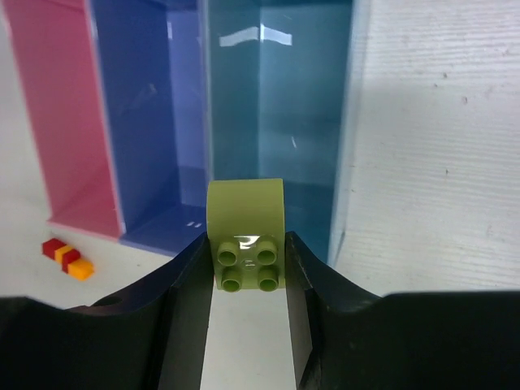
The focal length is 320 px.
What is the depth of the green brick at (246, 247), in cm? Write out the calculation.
Real span ≈ 4.9 cm
Endpoints: (245, 180), (247, 288)
Span in pixels = sqrt((247 - 245)^2 + (288 - 180)^2) = 108 px
Distance from the camera = focal length * real span / span in pixels = 320 * 4.9 / 108 = 14.5 cm
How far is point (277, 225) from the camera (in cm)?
13.4
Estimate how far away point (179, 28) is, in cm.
23.4
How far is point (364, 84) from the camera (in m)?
0.20
